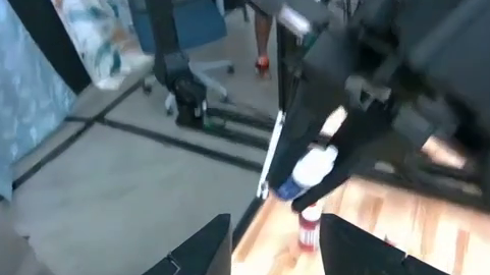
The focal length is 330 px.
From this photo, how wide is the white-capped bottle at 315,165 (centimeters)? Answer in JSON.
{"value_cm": 1.6}
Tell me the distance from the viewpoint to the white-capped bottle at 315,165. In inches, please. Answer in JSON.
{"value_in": 7.0}
